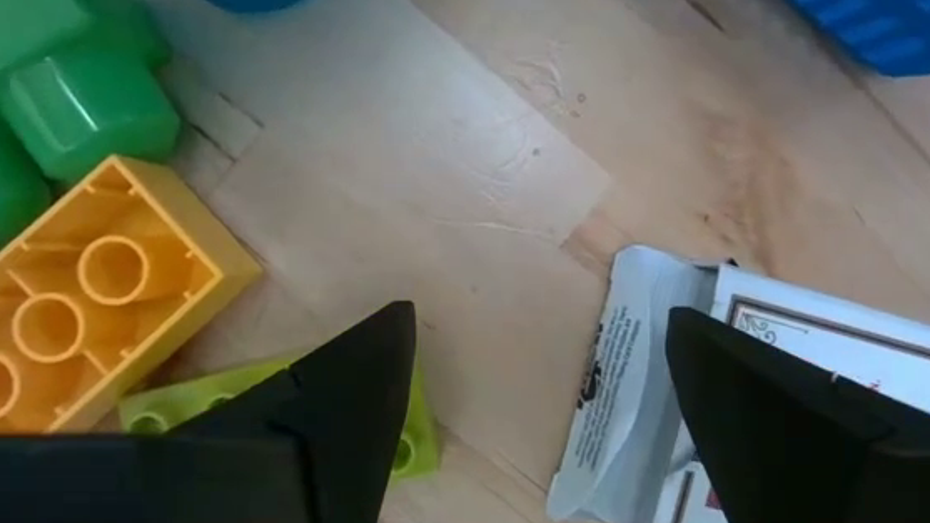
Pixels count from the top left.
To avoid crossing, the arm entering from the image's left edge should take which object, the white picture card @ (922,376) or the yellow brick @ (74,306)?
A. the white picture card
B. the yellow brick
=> B. the yellow brick
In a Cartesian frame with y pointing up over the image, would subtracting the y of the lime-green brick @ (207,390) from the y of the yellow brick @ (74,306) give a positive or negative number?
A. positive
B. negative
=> A. positive
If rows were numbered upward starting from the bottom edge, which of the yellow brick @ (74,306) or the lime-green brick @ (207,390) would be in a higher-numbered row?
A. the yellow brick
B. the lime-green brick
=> A. the yellow brick
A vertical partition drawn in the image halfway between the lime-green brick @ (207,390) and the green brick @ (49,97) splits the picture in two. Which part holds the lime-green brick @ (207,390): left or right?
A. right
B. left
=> A. right
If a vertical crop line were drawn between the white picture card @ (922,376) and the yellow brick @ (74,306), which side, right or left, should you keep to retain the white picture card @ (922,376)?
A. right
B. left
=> A. right
